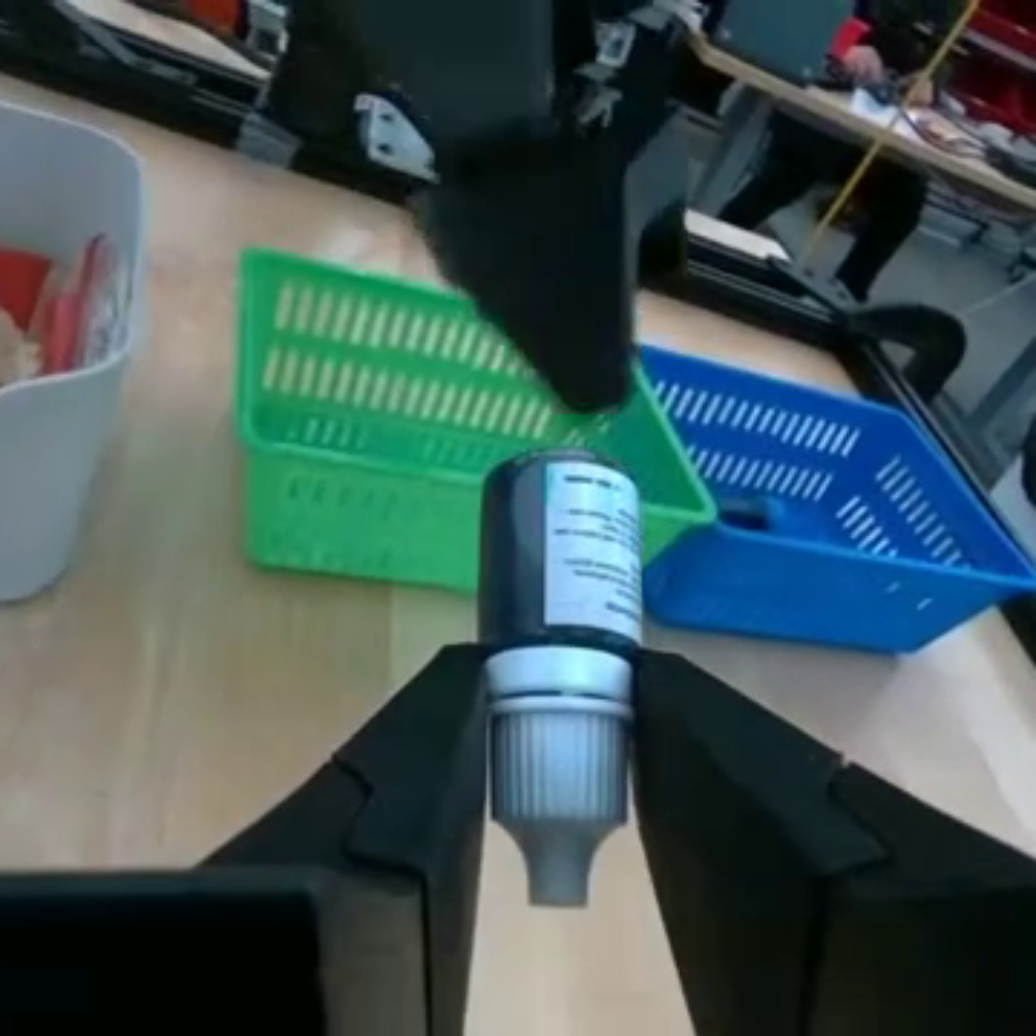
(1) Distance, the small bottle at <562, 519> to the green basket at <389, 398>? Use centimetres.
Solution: 26.4 centimetres
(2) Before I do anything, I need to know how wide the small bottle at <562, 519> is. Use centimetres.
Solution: 1.5 centimetres
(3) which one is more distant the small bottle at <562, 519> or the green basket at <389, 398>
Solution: the green basket
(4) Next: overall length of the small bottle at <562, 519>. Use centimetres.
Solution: 4.9 centimetres
